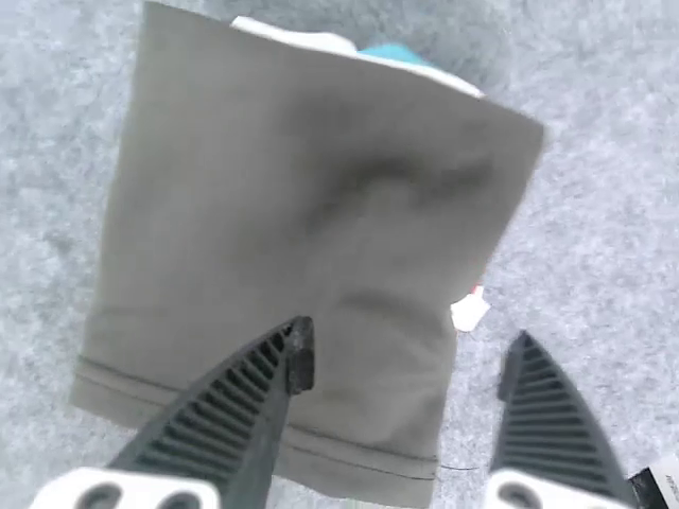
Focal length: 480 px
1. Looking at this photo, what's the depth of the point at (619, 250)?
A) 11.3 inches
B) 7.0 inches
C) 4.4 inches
A
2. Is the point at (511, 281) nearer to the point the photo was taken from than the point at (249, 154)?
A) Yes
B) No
B
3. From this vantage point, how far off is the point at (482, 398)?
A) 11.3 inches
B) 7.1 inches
A
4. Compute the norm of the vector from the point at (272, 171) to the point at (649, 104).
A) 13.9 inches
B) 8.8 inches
B
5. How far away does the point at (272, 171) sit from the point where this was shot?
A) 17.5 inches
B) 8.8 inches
B
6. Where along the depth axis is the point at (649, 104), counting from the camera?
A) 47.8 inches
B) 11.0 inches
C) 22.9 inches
B
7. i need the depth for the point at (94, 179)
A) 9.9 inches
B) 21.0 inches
A
